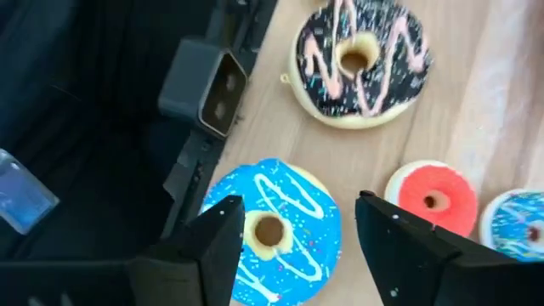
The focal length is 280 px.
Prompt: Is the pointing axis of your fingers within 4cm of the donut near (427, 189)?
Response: Nope

